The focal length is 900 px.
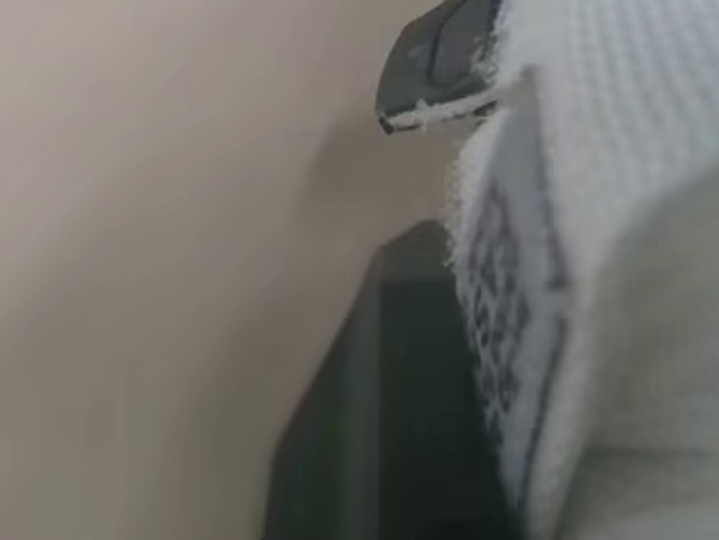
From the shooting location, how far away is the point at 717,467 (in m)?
0.056

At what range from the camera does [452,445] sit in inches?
2.33

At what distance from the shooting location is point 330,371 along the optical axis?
0.224 feet

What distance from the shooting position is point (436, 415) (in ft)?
0.199

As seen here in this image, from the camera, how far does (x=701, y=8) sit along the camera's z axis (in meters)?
0.059

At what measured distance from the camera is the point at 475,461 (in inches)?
2.31

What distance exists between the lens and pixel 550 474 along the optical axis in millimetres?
58

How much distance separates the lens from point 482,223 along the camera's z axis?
0.215ft

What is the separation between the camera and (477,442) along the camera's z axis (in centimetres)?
6.0
